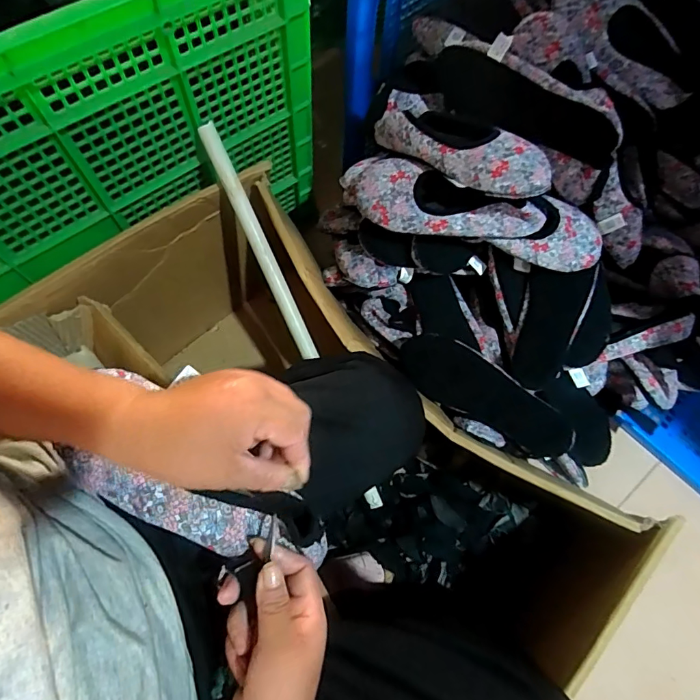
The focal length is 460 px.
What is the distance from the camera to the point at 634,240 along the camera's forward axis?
69.0 centimetres

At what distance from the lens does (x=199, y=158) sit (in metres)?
0.657

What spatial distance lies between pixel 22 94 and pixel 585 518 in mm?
812

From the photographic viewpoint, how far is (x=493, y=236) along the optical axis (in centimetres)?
63.8

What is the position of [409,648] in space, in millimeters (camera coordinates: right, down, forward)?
(50, 252, 385)

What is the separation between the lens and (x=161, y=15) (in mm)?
476

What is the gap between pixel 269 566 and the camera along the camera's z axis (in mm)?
336

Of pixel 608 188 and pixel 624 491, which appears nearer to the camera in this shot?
pixel 608 188

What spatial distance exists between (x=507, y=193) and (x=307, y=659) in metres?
0.514

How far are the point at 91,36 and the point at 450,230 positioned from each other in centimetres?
45.5

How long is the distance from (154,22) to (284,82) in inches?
8.69

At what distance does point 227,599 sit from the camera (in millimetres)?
332

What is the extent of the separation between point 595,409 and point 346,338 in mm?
435

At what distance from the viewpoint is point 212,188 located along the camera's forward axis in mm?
647

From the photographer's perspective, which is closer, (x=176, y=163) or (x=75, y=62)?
(x=75, y=62)

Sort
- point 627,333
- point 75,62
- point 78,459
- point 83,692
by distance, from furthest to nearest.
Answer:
point 627,333, point 75,62, point 78,459, point 83,692

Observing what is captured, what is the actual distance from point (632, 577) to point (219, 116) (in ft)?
2.528

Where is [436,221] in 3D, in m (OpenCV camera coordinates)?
(0.118, -0.175, 0.620)

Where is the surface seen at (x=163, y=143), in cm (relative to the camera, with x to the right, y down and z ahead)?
(-24.9, -27.6, 60.8)

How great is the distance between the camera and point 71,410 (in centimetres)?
28.6

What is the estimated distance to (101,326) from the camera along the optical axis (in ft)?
2.028

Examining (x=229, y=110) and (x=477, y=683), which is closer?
(x=477, y=683)

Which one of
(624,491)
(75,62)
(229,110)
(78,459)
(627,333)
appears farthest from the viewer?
(624,491)
